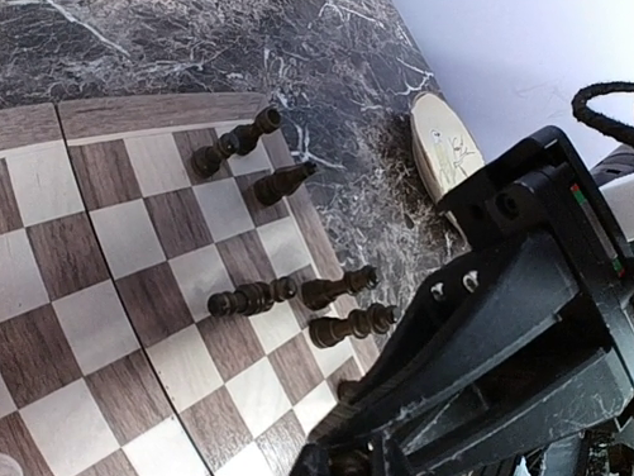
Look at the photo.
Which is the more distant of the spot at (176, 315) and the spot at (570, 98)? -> the spot at (570, 98)
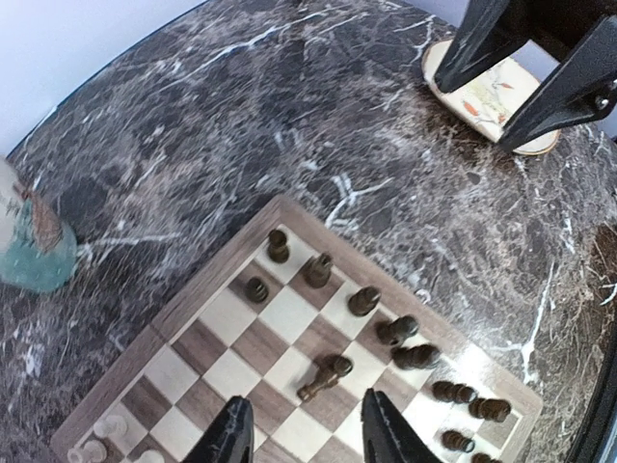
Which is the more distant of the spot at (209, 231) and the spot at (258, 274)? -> the spot at (209, 231)
